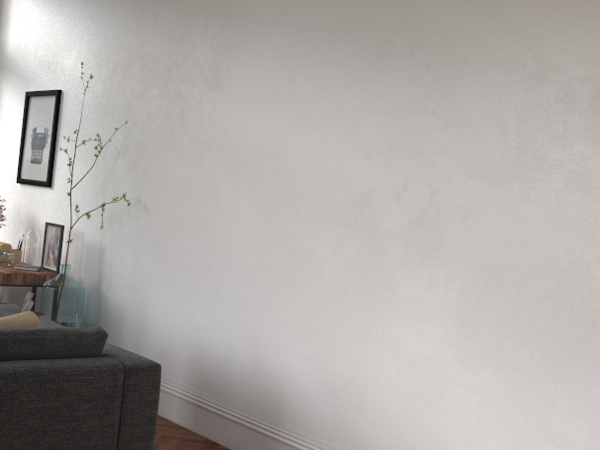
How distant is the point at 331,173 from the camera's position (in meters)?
4.73

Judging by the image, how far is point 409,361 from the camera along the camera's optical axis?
14.0 ft

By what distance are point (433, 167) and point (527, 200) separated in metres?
0.54

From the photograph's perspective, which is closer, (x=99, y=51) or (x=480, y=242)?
(x=480, y=242)

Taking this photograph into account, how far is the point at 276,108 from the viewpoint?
16.7 feet

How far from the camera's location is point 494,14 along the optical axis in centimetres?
401

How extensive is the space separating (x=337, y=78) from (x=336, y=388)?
5.39 feet

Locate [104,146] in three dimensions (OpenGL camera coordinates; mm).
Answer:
(-1479, 591, -6551)

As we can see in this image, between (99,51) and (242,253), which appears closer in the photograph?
(242,253)

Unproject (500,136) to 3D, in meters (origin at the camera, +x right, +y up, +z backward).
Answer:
(0.89, 0.39, -3.95)

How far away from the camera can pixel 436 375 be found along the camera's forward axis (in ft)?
13.6

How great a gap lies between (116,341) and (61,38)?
267 centimetres

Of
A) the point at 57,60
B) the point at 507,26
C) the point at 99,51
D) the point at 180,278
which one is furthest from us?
the point at 57,60

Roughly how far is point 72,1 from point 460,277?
4.51 m

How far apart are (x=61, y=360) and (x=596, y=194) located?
242 cm

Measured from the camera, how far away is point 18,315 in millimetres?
4088

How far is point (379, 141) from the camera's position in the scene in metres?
4.48

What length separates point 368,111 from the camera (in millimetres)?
4553

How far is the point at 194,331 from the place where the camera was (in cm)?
556

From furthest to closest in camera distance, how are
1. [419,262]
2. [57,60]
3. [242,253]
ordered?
[57,60], [242,253], [419,262]

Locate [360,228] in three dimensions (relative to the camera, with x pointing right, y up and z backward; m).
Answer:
(0.31, -0.02, -4.54)

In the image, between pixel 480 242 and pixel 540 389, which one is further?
pixel 480 242

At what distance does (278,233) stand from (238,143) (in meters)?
0.69
